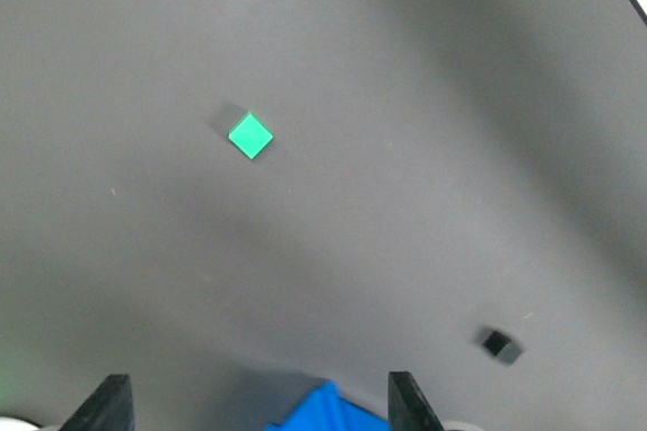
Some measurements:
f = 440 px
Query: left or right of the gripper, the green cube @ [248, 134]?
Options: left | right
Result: left
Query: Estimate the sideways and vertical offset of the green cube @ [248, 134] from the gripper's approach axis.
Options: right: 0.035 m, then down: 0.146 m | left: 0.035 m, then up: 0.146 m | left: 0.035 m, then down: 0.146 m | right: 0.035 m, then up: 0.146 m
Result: left: 0.035 m, then up: 0.146 m
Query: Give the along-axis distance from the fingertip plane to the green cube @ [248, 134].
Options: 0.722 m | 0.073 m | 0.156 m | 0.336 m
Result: 0.336 m
